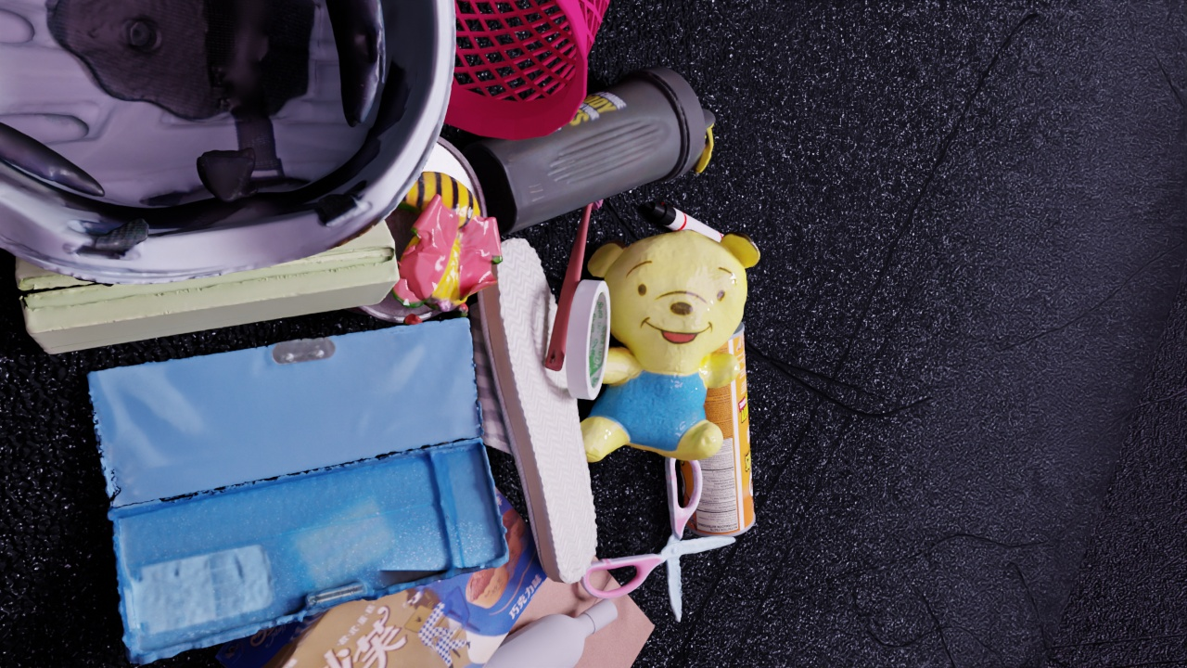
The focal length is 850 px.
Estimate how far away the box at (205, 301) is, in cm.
47.0
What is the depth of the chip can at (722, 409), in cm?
86.7
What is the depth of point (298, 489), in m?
0.513
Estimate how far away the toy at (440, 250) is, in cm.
56.4
